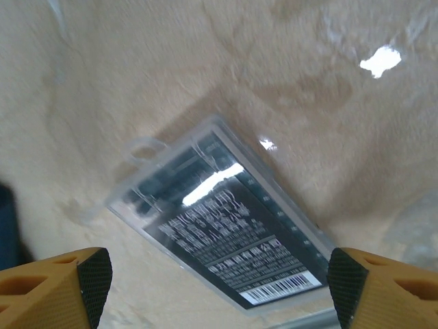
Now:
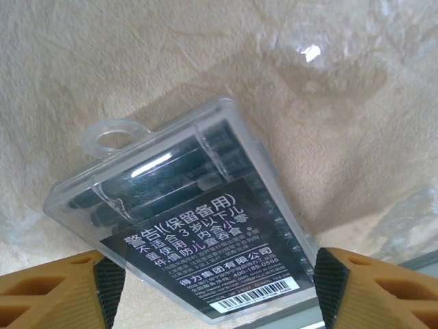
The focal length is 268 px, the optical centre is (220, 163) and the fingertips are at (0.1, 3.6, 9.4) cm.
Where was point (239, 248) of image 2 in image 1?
[250, 239]
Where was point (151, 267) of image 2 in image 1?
[183, 253]
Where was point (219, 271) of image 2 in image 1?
[239, 260]
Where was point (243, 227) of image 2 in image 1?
[247, 219]
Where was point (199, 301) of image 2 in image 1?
[230, 289]
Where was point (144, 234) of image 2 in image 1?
[171, 223]
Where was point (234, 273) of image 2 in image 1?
[253, 264]
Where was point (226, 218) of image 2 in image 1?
[231, 211]
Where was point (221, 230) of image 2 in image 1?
[230, 221]
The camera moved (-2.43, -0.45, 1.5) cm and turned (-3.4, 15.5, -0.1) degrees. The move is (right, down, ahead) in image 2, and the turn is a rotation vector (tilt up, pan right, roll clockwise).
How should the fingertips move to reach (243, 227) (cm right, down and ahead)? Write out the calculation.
Same point in image 1: (247, 219)
Lens distortion: small
With the camera's turn undone = (247, 219) rotated by (3.4, -15.5, 0.1) degrees = (174, 203)
Shift in x = 174 − 243 = -69 px
Pixels from centre = 174 − 220 = -46 px
Depth = (focal length × move right − pixels from centre × move ahead) ÷ shift = (268 × (-2.43) − (-46) × 1.5) ÷ (-69) = (-651.24 − (-69)) ÷ (-69) = -582.24 ÷ (-69) = 8.4 cm
Right of the camera = (x − centre x) × depth ÷ focal length = (243 − 220) × 8.4 ÷ 268 = 0.7 cm
Down from the camera = (y − centre y) × depth ÷ focal length = (227 − 163) × 8.4 ÷ 268 = 2.0 cm
Offset = (right, down, depth) − fingertips = (0.7, 2.0, 8.4) − (0.1, 3.6, 9.4) = (0.6, -1.6, -1.0) cm
Between the fingers? no
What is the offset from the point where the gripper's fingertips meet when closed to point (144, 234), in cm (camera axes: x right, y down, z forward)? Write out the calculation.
Same point in image 1: (171, 223)
Lens distortion: small
With the camera's turn undone = (171, 223) rotated by (3.4, -15.5, 0.1) degrees = (91, 211)
Shift in x = 91 − 144 = -53 px
Pixels from centre = 91 − 220 = -129 px
Depth = (focal length × move right − pixels from centre × move ahead) ÷ shift = (268 × (-2.43) − (-129) × 1.5) ÷ (-53) = (-651.24 − (-193.5)) ÷ (-53) = -457.74 ÷ (-53) = 8.6 cm
Right of the camera = (x − centre x) × depth ÷ focal length = (144 − 220) × 8.6 ÷ 268 = -2.4 cm
Down from the camera = (y − centre y) × depth ÷ focal length = (234 − 163) × 8.6 ÷ 268 = 2.3 cm
Offset = (right, down, depth) − fingertips = (-2.4, 2.3, 8.6) − (0.1, 3.6, 9.4) = (-2.5, -1.3, -0.8) cm
Between the fingers? maybe
